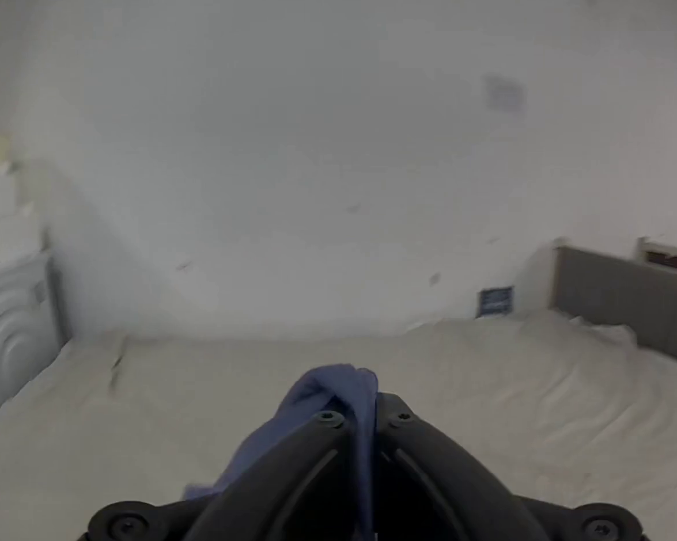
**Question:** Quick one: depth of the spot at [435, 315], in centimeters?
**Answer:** I'd estimate 132.4 cm.

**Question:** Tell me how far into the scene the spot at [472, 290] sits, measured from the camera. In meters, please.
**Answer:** I'd say 1.324 m.

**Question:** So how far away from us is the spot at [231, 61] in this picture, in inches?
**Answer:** The camera is 41.1 in from the spot at [231, 61].

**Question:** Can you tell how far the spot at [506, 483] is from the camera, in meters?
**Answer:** It's about 0.474 m away.

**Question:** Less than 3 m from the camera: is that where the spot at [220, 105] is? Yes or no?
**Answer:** yes

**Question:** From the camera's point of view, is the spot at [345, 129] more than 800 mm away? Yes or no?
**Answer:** yes

